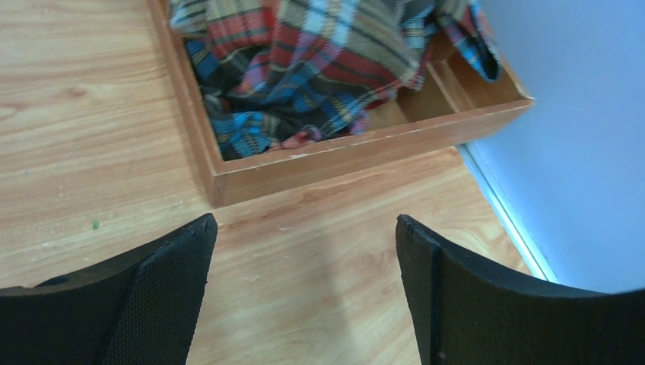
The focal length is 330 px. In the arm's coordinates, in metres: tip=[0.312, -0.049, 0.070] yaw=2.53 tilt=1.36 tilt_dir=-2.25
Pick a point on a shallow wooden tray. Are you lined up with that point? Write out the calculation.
Shallow wooden tray: at (285, 169)
Where the gripper would land if lowered straight down: (281, 255)
Offset right in the picture ~ -0.007 m
Offset up in the picture ~ 0.039 m
Picture right, in the arm's axes = (cos(yaw), sin(yaw)) = (cos(2.53), sin(2.53)) = (-0.819, 0.574)
Picture up, in the arm's axes = (-sin(yaw), cos(yaw)) = (-0.574, -0.819)
Move = offset right * picture right + offset up * picture up = -0.007 * (-0.819, 0.574) + 0.039 * (-0.574, -0.819) = (-0.017, -0.036) m
Goal = tip + move = (0.312, -0.049) + (-0.017, -0.036) = (0.295, -0.085) m
Length of the move = sqrt((-0.017)**2 + (-0.036)**2) = 0.040 m
Lined up (within 0.02 m)? 0.040 >= 0.02, so no
